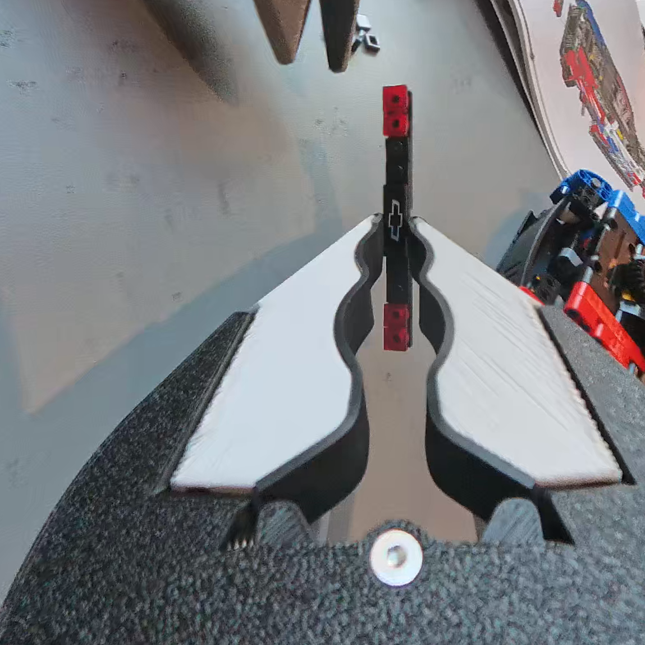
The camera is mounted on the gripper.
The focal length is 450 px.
Which one is closer up, the spot at (277, 213) or the spot at (287, 5)?
=> Comparing how far the spot at (277, 213) and the spot at (287, 5) are from the camera, the nearer is the spot at (287, 5).
What distance separates the spot at (348, 209) from the spot at (277, 213) in millimeters?
=> distance from the spot at (348, 209) to the spot at (277, 213) is roughly 32 millimeters
Say the depth of the spot at (348, 209). [millimeters]
=> The spot at (348, 209) has a depth from the camera of 191 millimeters.
Is the spot at (585, 376) more than 100 millimeters from where the picture was taken? (Y/N)
=> N.
please estimate depth for the spot at (230, 240)
[millimeters]
=> The spot at (230, 240) has a depth from the camera of 167 millimeters.
Give me the depth of the spot at (554, 547). [millimeters]
=> In camera coordinates, the spot at (554, 547) has a depth of 52 millimeters.
Camera distance of the spot at (257, 536) in millimeters?
=> The distance between the camera and the spot at (257, 536) comes out to 67 millimeters.
